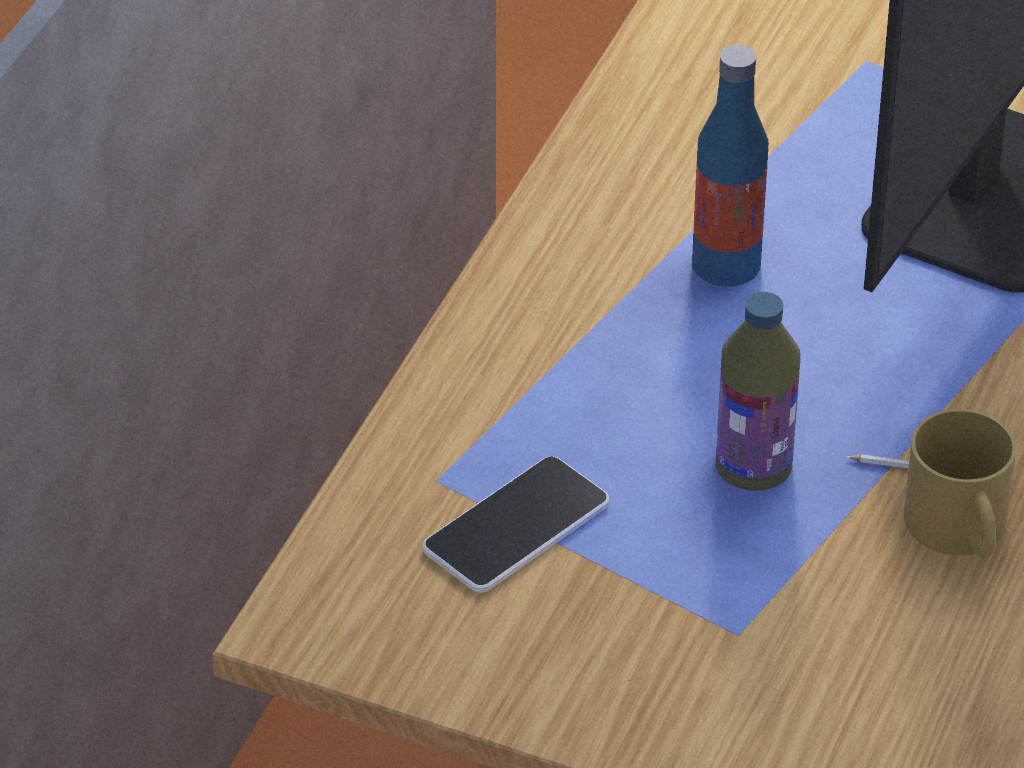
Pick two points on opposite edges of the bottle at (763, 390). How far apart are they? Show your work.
Physical size ≈ 6.2 cm
Edge pixels: (719, 388), (797, 393)
Size in the image = √((797 − 719)² + (393 − 388)²) = 78 px
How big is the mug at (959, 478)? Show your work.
Physical size ≈ 11.8 cm
Edge pixels: (950, 554), (968, 409)
Size in the image = √((968 − 950)² + (554 − 409)²) = 146 px
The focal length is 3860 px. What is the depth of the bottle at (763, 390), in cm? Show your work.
Depth = focal length × physical size ÷ size in the image = 3860 × 6.2 ÷ 78 = 306.8 cm
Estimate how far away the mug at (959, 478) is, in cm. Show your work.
Depth = focal length × physical size ÷ size in the image = 3860 × 11.8 ÷ 146 = 312.0 cm
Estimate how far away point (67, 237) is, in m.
3.089
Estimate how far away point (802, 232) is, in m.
3.385
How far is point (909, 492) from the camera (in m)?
3.099
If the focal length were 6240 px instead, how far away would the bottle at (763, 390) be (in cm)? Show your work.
Depth = focal length × physical size ÷ size in the image = 6240 × 6.2 ÷ 78 = 496.0 cm
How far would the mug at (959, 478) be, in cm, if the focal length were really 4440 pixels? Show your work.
Depth = focal length × physical size ÷ size in the image = 4440 × 11.8 ÷ 146 = 358.8 cm
